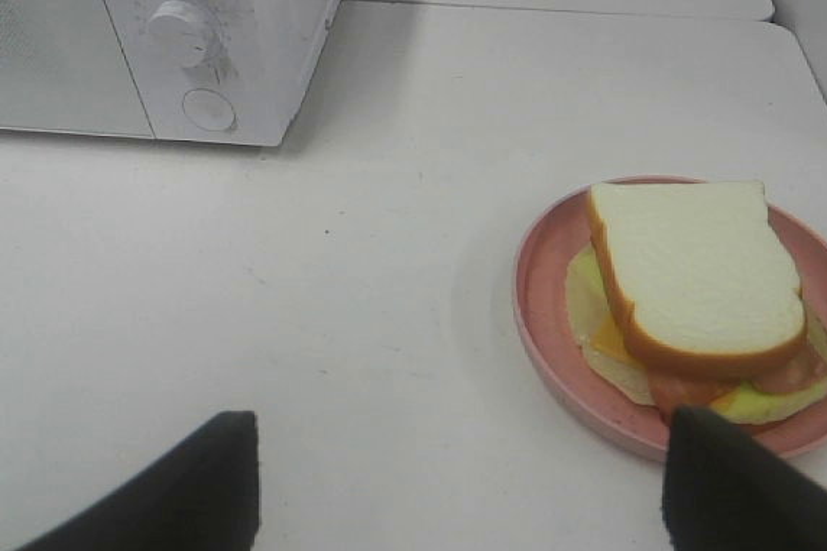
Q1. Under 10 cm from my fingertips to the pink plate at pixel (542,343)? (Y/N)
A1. N.

